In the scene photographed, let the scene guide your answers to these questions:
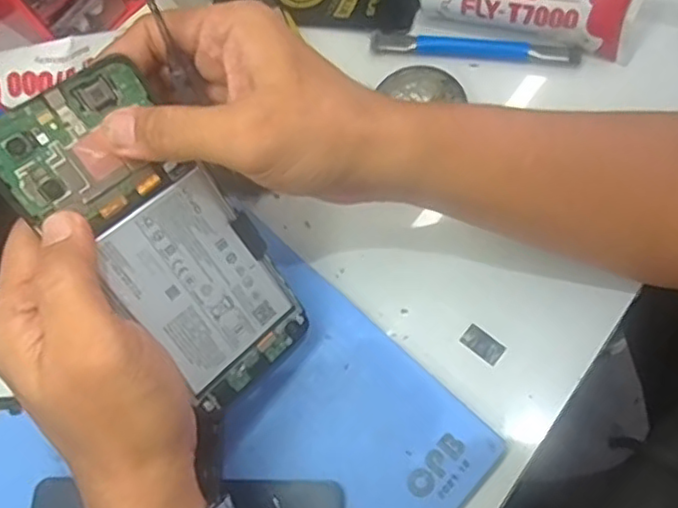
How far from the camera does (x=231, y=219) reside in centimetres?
32.2

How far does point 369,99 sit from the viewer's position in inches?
11.32

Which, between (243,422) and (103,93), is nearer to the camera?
(103,93)

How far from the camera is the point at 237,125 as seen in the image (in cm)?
25.5

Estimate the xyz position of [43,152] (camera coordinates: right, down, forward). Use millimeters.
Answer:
(-119, -41, 275)

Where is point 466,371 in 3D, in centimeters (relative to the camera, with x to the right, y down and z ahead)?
(7.3, 6.7, 36.5)

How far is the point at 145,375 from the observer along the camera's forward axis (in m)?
0.253

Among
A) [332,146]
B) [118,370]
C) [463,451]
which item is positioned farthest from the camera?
[463,451]

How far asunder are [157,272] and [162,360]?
5.5cm

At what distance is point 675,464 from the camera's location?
50.1 cm

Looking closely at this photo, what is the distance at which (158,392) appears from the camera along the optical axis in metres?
0.257

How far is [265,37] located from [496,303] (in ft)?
0.655

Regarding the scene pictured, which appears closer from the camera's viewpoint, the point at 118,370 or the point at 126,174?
the point at 118,370

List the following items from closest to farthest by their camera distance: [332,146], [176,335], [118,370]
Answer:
[118,370]
[332,146]
[176,335]

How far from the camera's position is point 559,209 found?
0.307 meters

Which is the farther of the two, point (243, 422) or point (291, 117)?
point (243, 422)

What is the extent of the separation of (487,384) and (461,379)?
15mm

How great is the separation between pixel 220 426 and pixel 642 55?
1.166ft

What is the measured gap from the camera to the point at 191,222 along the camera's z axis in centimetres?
31.1

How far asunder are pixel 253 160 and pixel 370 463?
18.0cm

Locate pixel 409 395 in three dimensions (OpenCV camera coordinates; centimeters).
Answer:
(3.9, 7.8, 35.6)

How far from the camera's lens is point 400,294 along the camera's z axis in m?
0.384

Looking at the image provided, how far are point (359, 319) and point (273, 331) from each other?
0.184 ft
